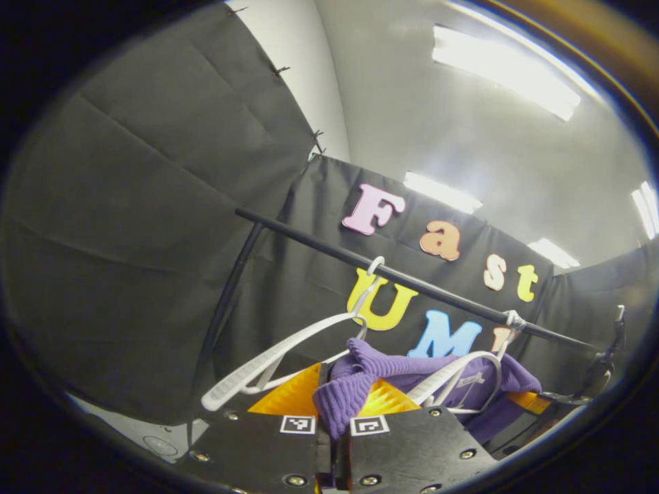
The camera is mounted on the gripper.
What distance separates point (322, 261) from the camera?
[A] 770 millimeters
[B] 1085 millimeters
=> B
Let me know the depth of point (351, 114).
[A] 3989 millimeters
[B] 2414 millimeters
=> B
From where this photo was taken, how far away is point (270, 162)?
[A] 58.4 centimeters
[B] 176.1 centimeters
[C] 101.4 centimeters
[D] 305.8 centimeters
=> C
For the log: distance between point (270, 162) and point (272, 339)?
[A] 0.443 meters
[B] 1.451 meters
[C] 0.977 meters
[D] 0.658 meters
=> C
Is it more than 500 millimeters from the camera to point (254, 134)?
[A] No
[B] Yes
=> B
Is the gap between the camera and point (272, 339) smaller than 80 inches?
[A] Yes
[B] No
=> A
